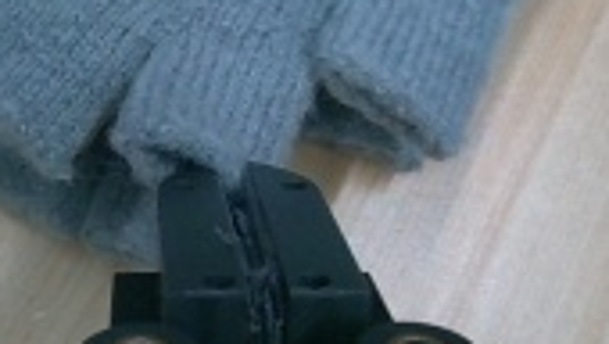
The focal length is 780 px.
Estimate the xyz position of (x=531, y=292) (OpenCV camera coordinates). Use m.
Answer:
(0.043, 0.024, 0.158)

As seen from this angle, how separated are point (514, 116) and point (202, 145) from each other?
0.264ft

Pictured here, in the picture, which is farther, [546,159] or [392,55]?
[546,159]

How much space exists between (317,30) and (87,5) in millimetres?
40

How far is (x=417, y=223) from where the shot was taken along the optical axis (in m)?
0.155

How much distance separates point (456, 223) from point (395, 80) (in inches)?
1.37

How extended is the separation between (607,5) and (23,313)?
0.455 feet

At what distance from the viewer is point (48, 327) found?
127 mm

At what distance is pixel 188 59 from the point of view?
0.123 meters

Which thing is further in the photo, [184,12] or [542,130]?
[542,130]

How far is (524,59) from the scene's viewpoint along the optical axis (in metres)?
0.173

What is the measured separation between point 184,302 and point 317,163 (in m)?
0.074

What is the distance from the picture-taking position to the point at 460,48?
0.147 meters

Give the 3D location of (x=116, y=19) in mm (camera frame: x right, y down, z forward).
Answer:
(-33, -26, 135)

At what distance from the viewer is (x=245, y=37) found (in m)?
0.138

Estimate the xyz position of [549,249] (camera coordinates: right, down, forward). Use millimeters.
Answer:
(47, 16, 162)

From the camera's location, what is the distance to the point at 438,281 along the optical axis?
6.00 inches

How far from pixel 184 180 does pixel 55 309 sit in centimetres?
3.9

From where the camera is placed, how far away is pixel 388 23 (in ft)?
0.474

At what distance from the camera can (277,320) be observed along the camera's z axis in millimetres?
86

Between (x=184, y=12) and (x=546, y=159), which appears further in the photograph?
(x=546, y=159)
